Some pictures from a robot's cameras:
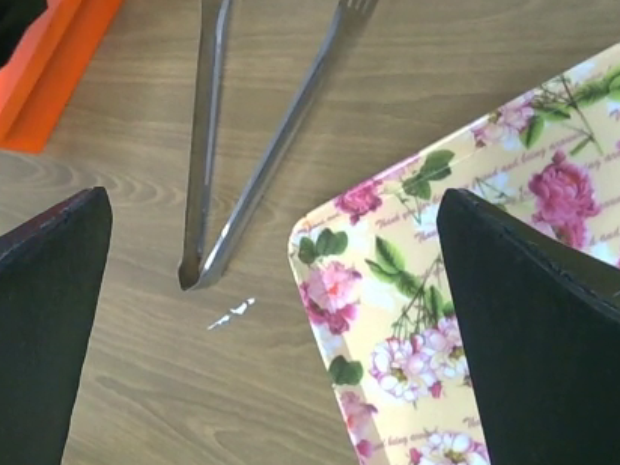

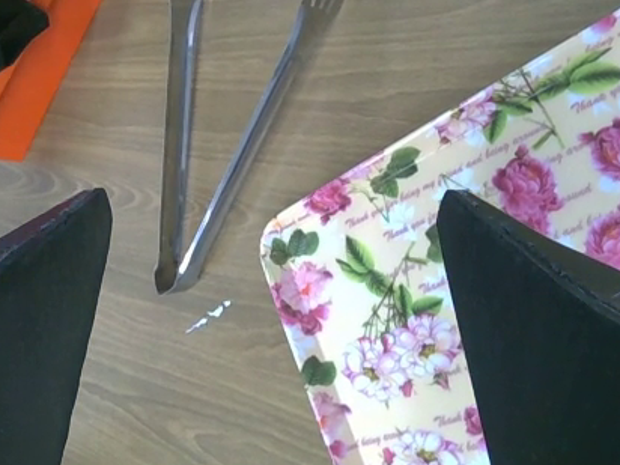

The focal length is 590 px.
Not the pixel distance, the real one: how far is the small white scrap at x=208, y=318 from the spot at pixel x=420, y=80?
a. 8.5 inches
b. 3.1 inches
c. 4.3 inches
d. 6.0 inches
a. 8.5 inches
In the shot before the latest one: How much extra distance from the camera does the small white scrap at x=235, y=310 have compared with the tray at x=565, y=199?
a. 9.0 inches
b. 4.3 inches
b. 4.3 inches
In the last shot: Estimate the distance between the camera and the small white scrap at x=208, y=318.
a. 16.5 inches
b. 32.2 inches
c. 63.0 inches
a. 16.5 inches
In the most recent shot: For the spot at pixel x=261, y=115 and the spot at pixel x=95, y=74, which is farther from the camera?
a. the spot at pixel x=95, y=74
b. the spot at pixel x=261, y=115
a. the spot at pixel x=95, y=74
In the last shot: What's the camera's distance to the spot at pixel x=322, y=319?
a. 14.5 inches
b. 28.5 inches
a. 14.5 inches
